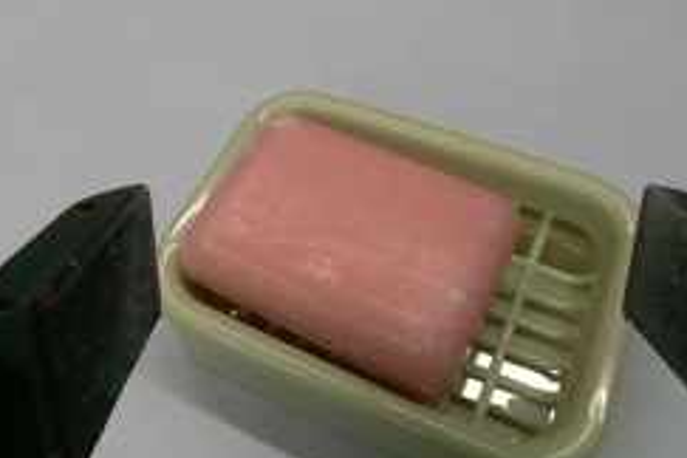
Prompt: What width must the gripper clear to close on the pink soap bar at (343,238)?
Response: I'd put it at 2.0 inches.

